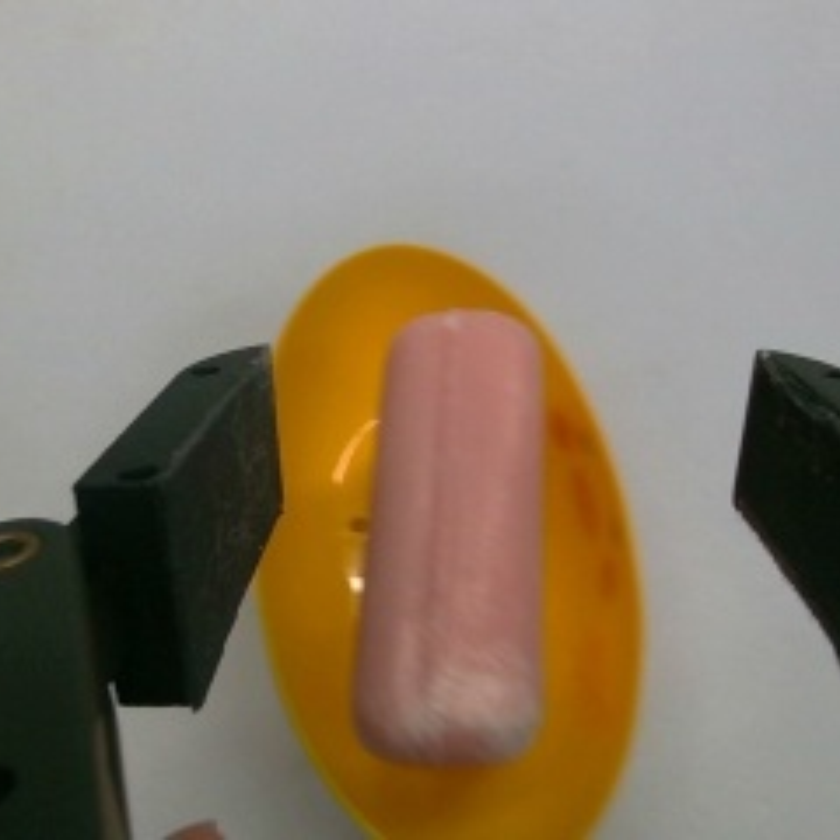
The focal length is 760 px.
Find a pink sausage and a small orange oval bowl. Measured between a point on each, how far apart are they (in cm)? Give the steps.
Pink sausage: at (453, 533), depth ≈ 11.3 cm
Small orange oval bowl: at (586, 526), depth ≈ 15.8 cm
Difference across the image ≈ 2.7 cm
Depth difference = 15.8 - 11.3 = 4.5 cm
Straight-line distance = √(difference across the image² + depth difference²) = √(2.7² + 4.5²) = 5.2 cm
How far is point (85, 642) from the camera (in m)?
0.06
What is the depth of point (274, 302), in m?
0.23
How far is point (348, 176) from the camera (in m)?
0.25
